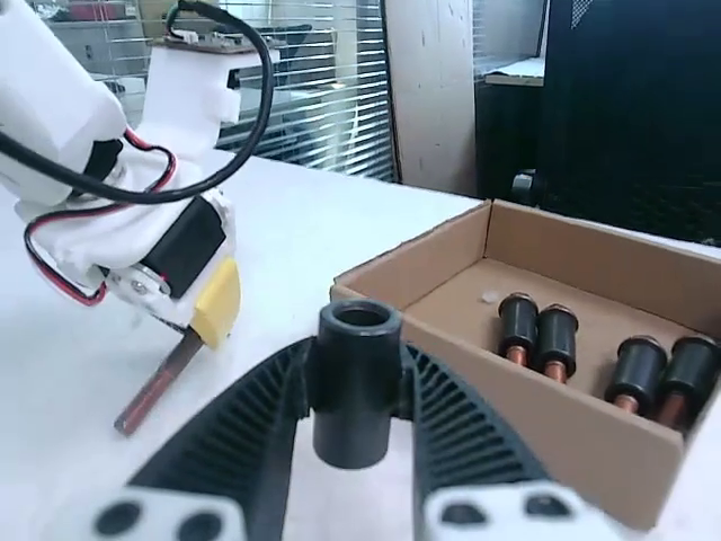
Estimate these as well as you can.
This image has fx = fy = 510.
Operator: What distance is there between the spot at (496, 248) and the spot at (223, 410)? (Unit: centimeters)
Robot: Around 29.6 centimeters, point to point.
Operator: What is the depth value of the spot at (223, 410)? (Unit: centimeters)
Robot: I'd say 9.9 centimeters.
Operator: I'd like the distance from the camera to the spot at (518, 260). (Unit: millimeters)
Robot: Approximately 357 millimeters.
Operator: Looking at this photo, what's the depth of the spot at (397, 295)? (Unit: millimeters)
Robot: Maybe 302 millimeters.
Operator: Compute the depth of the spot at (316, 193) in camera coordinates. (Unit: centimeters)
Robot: It's roughly 53.2 centimeters from the lens.
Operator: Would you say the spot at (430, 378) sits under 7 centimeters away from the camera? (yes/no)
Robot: no
